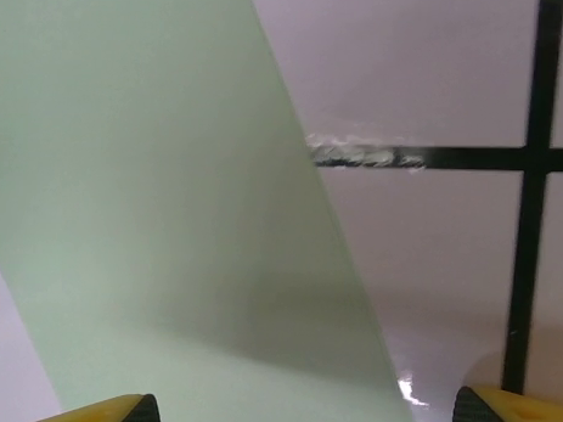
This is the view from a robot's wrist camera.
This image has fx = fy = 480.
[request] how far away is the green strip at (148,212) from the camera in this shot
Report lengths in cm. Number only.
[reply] 11.0
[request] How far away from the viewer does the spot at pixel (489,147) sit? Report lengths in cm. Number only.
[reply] 8.0
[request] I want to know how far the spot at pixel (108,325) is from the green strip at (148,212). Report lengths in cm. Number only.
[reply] 3.4
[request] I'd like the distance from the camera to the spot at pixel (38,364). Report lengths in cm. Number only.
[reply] 13.7
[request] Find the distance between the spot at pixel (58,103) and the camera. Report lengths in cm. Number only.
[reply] 11.4
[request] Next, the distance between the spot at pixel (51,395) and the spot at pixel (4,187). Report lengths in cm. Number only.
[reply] 6.1
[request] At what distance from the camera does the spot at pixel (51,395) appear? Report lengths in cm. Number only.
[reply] 13.7
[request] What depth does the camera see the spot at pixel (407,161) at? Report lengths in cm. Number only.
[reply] 8.5
